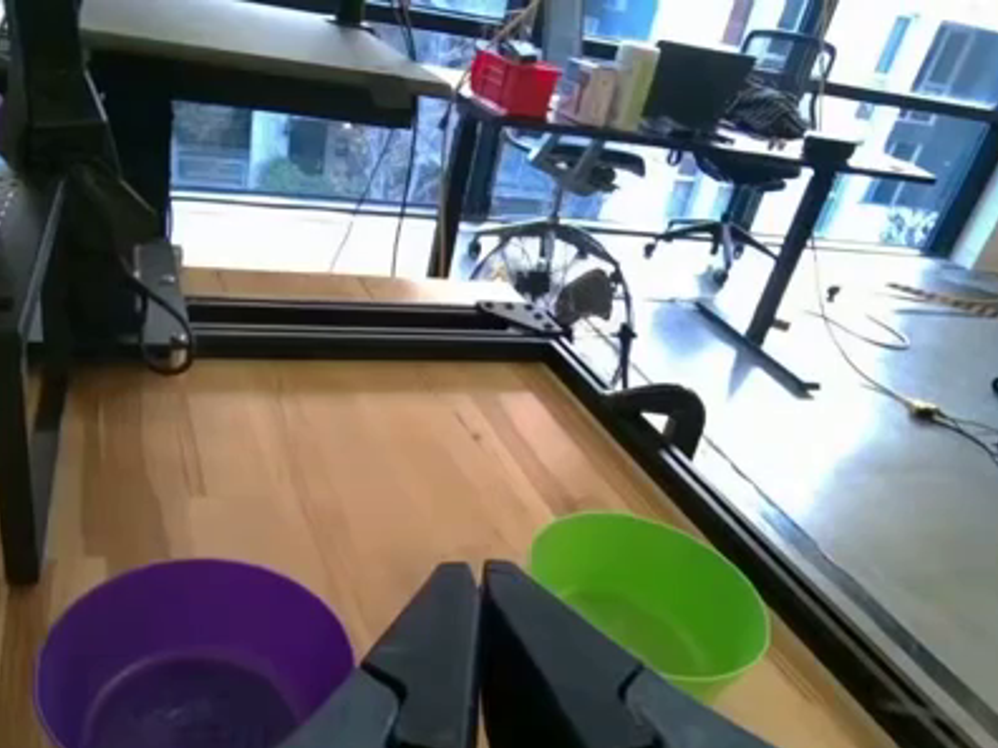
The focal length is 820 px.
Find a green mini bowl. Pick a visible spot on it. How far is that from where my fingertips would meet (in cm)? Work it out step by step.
Where the fingertips would meet: pixel (483, 594), depth ≈ 10.9 cm
Green mini bowl: pixel (656, 590), depth ≈ 44.1 cm
Ahead = object depth − fingertip depth = 44.1 − 10.9 = 33.2 cm
Right of the fingertips ≈ 12.6 cm
Down from the fingertips ≈ 5.5 cm
Distance = √(ahead² + right² + down²) = √(33.2² + 12.6² + 5.5²) = 35.9 cm
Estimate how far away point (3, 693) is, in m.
0.34
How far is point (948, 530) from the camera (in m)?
2.33
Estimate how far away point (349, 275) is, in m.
0.78
